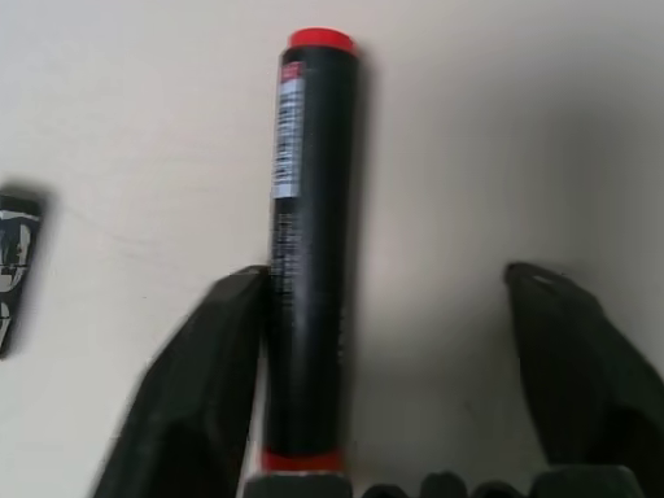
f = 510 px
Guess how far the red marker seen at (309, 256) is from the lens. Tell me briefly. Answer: 113 millimetres from the camera.
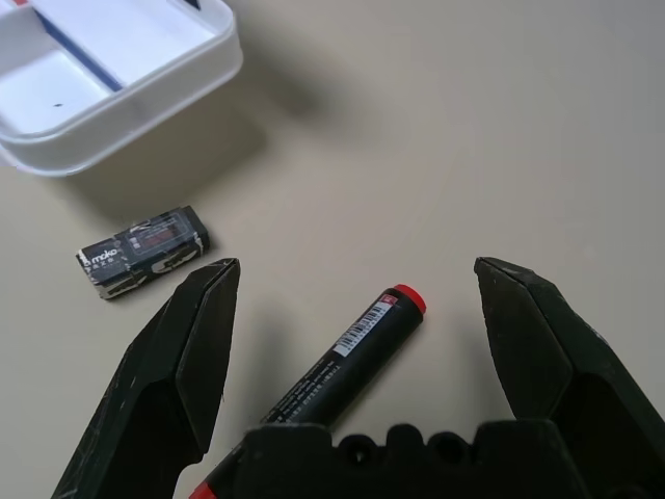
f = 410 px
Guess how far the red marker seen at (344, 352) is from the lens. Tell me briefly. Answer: 143 millimetres from the camera.
